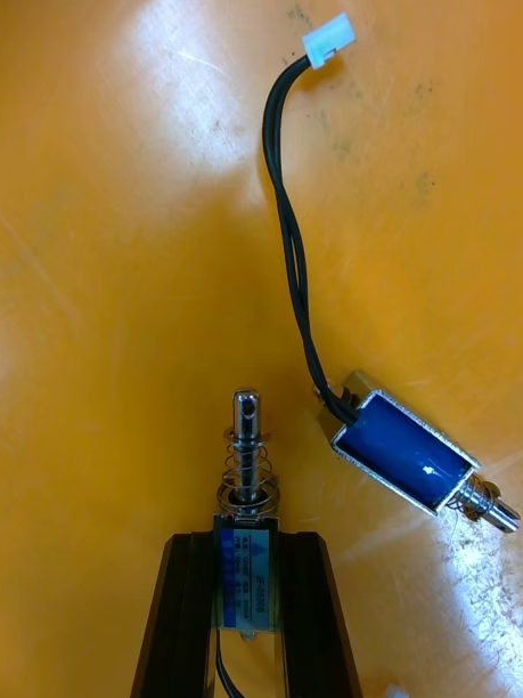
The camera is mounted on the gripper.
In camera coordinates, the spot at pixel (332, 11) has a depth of 81 mm.
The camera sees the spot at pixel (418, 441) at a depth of 91 mm.
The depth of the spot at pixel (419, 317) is 98 mm.
